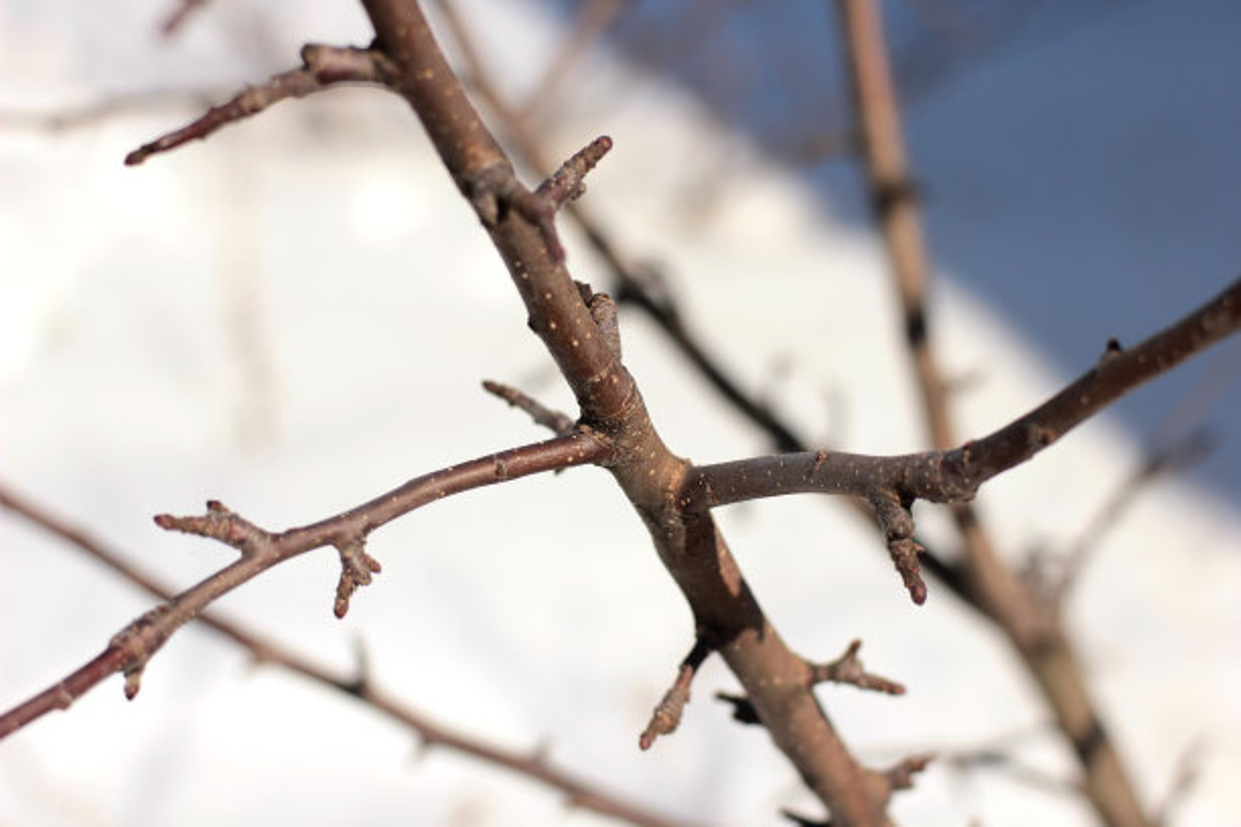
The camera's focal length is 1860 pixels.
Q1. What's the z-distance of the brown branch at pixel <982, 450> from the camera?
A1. Maybe 50.4 centimetres.

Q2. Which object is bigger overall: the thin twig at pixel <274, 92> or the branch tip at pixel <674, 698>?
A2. It'd be the thin twig.

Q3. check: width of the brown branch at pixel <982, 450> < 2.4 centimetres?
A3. yes

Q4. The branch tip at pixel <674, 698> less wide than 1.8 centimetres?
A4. yes

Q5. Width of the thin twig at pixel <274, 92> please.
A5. Probably around 0.6 centimetres.

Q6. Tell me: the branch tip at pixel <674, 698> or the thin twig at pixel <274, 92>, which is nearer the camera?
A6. The thin twig is the nearer one.

